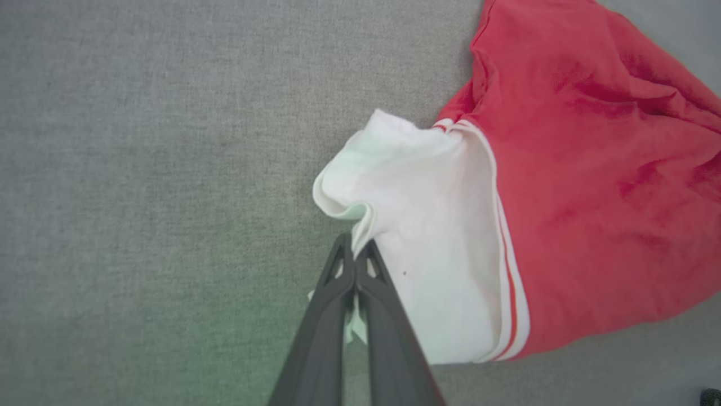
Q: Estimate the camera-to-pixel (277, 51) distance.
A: From the viewpoint of this photo, pixel (277, 51) is 14.8 centimeters away.
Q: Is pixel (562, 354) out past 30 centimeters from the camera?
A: no
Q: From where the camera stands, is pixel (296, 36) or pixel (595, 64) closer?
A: Pixel (296, 36) and pixel (595, 64) differ in depth, and the closer of them is pixel (296, 36).
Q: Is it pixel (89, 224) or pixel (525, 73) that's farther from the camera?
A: Ranking pixel (89, 224) and pixel (525, 73) by depth, the farther comes out as pixel (525, 73).
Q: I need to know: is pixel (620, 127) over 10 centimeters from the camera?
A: yes
